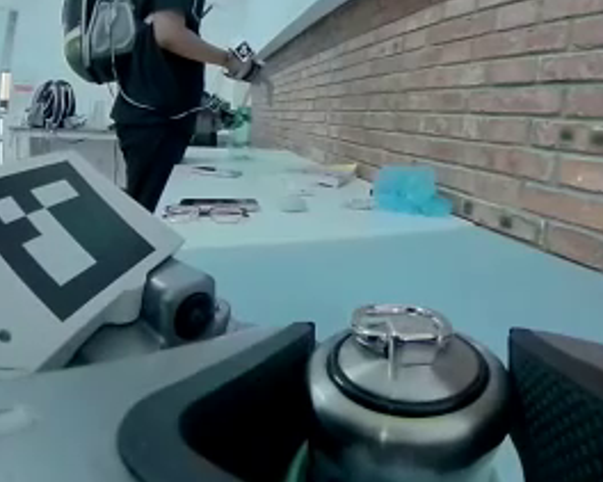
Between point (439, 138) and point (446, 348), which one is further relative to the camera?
point (439, 138)

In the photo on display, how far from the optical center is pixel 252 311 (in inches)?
14.62

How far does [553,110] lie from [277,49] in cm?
219.9

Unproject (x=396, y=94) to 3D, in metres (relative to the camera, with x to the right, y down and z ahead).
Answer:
(0.253, -0.410, 0.887)

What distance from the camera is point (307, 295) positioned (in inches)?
15.75

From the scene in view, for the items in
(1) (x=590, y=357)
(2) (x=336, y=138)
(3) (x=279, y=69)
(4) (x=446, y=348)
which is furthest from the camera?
(3) (x=279, y=69)

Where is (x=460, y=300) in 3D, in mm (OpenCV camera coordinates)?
(177, 74, 373)

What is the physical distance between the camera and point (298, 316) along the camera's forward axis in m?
0.362

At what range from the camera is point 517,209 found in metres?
0.528

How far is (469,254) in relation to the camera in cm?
49.5

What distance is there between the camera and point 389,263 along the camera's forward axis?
47.8cm

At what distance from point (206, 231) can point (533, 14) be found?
67.6cm

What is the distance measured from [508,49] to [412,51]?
348 millimetres

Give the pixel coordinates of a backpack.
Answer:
[110, 30]

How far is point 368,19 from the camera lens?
1010 millimetres

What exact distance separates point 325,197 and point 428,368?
76.0 cm

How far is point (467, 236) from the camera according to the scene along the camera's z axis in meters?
0.570

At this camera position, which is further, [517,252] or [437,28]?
[437,28]
